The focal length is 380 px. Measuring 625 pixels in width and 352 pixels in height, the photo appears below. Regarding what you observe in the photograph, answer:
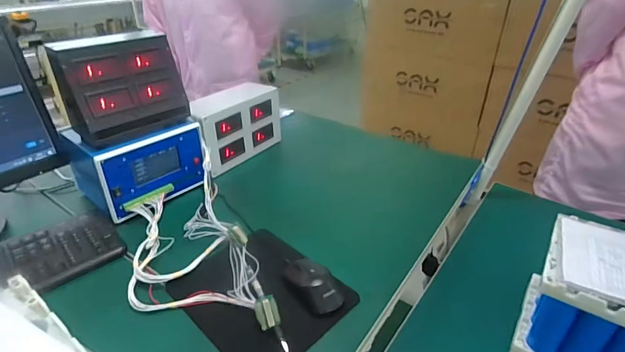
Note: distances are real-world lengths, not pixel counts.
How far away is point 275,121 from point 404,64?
120.2cm

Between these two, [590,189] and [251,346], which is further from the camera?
[590,189]

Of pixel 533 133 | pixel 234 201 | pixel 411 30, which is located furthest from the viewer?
pixel 411 30

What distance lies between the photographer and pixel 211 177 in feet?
2.722

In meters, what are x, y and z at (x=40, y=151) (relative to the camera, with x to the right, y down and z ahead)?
(-0.503, -0.045, 0.694)

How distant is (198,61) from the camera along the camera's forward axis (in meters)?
1.326

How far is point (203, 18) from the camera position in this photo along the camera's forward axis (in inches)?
49.30

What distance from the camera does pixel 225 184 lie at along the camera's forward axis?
2.866 ft

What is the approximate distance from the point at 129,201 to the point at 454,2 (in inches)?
62.81

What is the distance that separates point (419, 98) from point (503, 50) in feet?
1.504

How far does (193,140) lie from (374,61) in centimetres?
150.2

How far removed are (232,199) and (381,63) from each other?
1407mm

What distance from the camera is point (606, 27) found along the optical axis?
0.848 metres

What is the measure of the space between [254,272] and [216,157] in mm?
333

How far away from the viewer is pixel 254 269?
596 millimetres

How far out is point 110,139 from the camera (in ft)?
2.137

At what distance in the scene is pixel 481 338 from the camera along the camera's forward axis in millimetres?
599

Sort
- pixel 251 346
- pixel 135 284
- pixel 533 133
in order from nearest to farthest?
pixel 251 346 → pixel 135 284 → pixel 533 133

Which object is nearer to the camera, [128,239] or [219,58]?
[128,239]

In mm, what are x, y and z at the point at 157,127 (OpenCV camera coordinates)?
(-297, -94, 718)

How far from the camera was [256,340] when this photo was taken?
1.621ft

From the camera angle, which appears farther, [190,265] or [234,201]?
[234,201]

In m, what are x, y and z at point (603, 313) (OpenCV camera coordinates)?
(0.351, 0.167, 0.454)
